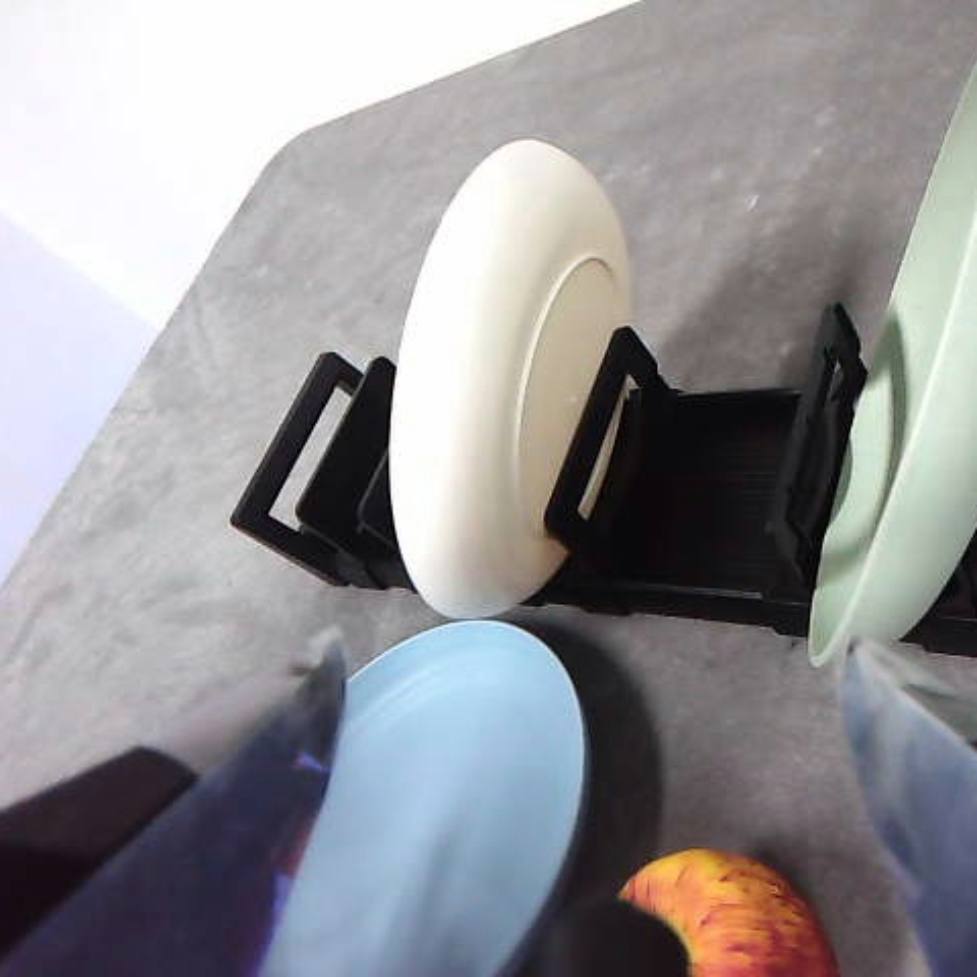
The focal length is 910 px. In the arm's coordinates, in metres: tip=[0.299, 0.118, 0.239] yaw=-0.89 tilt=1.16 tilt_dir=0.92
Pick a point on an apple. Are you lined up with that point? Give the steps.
Apple: pixel (733, 918)
Where the gripper would land, going straight down: below the image
Gap right in the image ≈ -0.044 m
Gap up in the image ≈ 0.014 m
Image right, in the arm's axes = (cos(yaw), sin(yaw)) = (cos(-0.89), sin(-0.89)) = (0.629, -0.777)
Image up, in the arm's axes = (-sin(yaw), cos(yaw)) = (0.777, 0.629)
Move = gap right × image right + gap up × image up = -0.044 × (0.629, -0.777) + 0.014 × (0.777, 0.629) = (-0.017, 0.043) m
New position = tip + move = (0.299, 0.118) + (-0.017, 0.043) = (0.282, 0.161) m
Distance to move = √((-0.017)² + 0.043²) = 0.046 m
Lined up (within 0.02 m)? 0.046 ≥ 0.02, so no
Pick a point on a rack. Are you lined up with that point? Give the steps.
Rack: pixel (713, 511)
Where the gripper would land, going straight down: below the image
Gap right in the image ≈ -0.053 m
Gap up in the image ≈ 0.204 m
Image right, in the arm's axes = (cos(yaw), sin(yaw)) = (cos(-0.89), sin(-0.89)) = (0.629, -0.777)
Image up, in the arm's axes = (-sin(yaw), cos(yaw)) = (0.777, 0.629)
Move = gap right × image right + gap up × image up = -0.053 × (0.629, -0.777) + 0.204 × (0.777, 0.629) = (0.125, 0.169) m
New position = tip + move = (0.299, 0.118) + (0.125, 0.169) = (0.424, 0.287) m
Distance to move = √(0.125² + 0.169²) = 0.210 m
Lined up (within 0.02 m)? 0.210 ≥ 0.02, so no
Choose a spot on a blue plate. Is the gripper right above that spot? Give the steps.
Blue plate: pixel (448, 796)
Where the gripper would land, going straight down: below the image
Gap right in the image ≈ -0.201 m
Gap up in the image ≈ 0.105 m
Image right, in the arm's axes = (cos(yaw), sin(yaw)) = (cos(-0.89), sin(-0.89)) = (0.629, -0.777)
Image up, in the arm's axes = (-sin(yaw), cos(yaw)) = (0.777, 0.629)
Move = gap right × image right + gap up × image up = -0.201 × (0.629, -0.777) + 0.105 × (0.777, 0.629) = (-0.045, 0.222) m
New position = tip + move = (0.299, 0.118) + (-0.045, 0.222) = (0.254, 0.340) m
Distance to move = √((-0.045)² + 0.222²) = 0.227 m
Lined up (within 0.02 m)? 0.227 ≥ 0.02, so no
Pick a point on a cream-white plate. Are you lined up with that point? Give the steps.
Cream-white plate: pixel (509, 375)
Where the gripper would land, going straight down: below the image
Gap right in the image ≈ -0.071 m
Gap up in the image ≈ 0.168 m
Image right, in the arm's axes = (cos(yaw), sin(yaw)) = (cos(-0.89), sin(-0.89)) = (0.629, -0.777)
Image up, in the arm's axes = (-sin(yaw), cos(yaw)) = (0.777, 0.629)
Move = gap right × image right + gap up × image up = -0.071 × (0.629, -0.777) + 0.168 × (0.777, 0.629) = (0.086, 0.161) m
New position = tip + move = (0.299, 0.118) + (0.086, 0.161) = (0.385, 0.279) m
Distance to move = √(0.086² + 0.161²) = 0.183 m
Lined up (within 0.02 m)? 0.183 ≥ 0.02, so no
